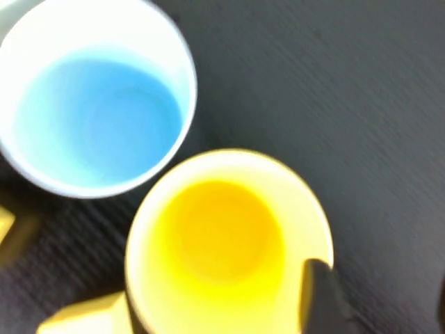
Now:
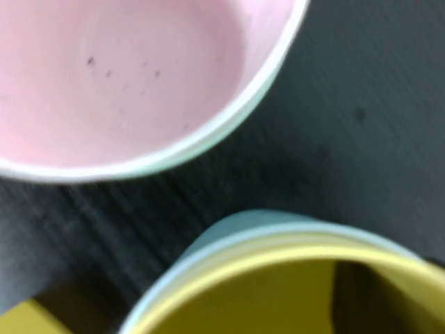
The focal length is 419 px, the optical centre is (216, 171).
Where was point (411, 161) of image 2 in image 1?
[220, 46]
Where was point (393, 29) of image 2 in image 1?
out of view
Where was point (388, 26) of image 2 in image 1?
out of view
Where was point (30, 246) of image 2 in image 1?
out of view
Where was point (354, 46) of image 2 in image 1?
out of view
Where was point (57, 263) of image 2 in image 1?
out of view
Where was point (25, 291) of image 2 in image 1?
out of view
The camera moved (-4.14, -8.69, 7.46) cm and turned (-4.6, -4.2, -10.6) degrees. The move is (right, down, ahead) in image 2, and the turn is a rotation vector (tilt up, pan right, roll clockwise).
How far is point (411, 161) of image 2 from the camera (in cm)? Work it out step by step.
In image 1: (220, 46)
Lens distortion: small
With the camera's turn undone = (220, 46) rotated by (4.6, 4.2, 10.6) degrees = (278, 14)
Disparity in y = 14 - 161 = -147 px
Pixels from centre = 14 - 171 = -157 px
Depth = (focal length × move down - pixels from centre × move ahead) / disparity = (419 × (-8.69) - (-157) × 7.46) / (-147) = (-3641.11 - (-1171.22)) / (-147) = -2469.89 / (-147) = 16.8 cm
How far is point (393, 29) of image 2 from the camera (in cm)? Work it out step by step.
In image 1: out of view, so can't triangulate
Depth by eye ≈ 16.5 cm
